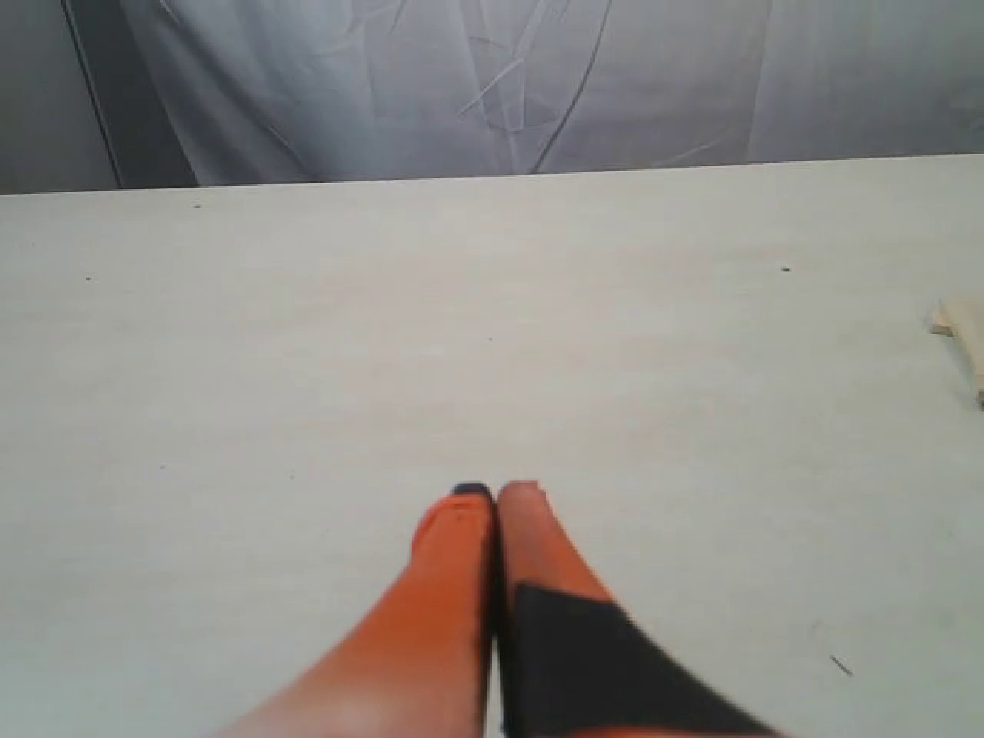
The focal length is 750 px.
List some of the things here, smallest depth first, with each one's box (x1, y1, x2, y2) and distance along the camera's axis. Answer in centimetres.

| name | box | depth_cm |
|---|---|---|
| beige wooden block | [939, 300, 984, 404] | 47.0 |
| gray plastic sheet | [123, 0, 984, 184] | 84.1 |

